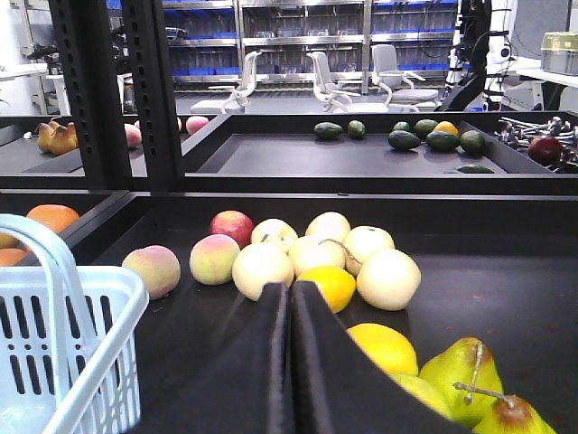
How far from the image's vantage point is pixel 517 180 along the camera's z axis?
87.9 centimetres

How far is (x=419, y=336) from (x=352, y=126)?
1.04 metres

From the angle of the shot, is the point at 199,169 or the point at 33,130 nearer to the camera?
the point at 199,169

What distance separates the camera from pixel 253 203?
2.744 feet

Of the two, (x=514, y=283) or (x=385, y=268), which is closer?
(x=385, y=268)

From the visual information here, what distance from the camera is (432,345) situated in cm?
53.5

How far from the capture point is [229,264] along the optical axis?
0.67 m

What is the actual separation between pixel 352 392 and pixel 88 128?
2.953 feet

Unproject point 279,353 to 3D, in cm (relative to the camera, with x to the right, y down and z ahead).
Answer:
(-0.1, 2.8, 8.2)

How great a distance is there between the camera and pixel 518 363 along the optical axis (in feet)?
1.65

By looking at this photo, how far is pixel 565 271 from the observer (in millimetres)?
687

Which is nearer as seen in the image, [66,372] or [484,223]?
[66,372]

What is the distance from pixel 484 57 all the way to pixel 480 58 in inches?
0.82

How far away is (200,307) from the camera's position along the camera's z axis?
62.5 cm

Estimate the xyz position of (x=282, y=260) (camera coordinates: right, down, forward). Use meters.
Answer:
(-0.006, 0.080, 0.615)

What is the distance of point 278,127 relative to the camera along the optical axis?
1.61m

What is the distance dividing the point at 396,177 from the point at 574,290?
0.37 m

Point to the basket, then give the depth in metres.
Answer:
(109, 299), 0.414 metres
